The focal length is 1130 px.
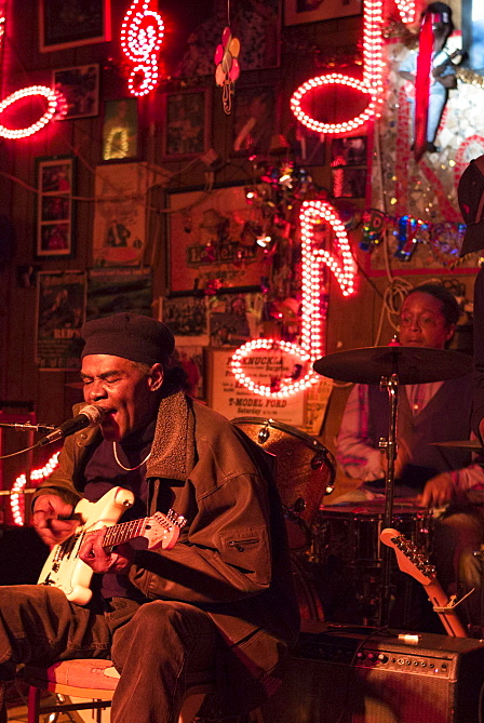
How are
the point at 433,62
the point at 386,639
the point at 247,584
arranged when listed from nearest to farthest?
the point at 247,584 < the point at 386,639 < the point at 433,62

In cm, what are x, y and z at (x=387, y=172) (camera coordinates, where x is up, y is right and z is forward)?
(100, 77, 600)

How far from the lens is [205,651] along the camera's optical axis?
3.25 meters

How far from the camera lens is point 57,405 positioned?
7145 millimetres

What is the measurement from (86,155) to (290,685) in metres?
4.25

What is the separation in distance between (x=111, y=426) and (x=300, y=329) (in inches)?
107

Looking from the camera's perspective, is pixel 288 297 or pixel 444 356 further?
pixel 288 297

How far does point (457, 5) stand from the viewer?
5844 mm

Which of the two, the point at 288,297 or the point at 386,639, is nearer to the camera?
the point at 386,639

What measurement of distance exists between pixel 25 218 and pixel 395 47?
2748mm

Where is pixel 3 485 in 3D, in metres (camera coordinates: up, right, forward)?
(-0.79, -1.51, 7.20)

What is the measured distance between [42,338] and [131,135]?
4.59 ft

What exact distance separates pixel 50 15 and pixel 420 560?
186 inches

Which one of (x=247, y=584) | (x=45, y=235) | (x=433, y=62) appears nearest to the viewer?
(x=247, y=584)

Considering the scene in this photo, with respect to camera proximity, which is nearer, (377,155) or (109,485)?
(109,485)

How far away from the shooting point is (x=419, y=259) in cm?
589

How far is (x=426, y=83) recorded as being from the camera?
581 cm

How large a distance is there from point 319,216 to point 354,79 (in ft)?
2.49

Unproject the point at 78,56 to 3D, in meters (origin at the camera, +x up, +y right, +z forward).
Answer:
(1.94, -1.04, 7.27)

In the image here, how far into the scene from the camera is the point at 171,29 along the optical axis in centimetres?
684

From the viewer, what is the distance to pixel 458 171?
5.77 meters

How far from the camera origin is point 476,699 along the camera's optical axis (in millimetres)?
3666

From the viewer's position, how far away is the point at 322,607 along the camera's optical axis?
14.6 ft
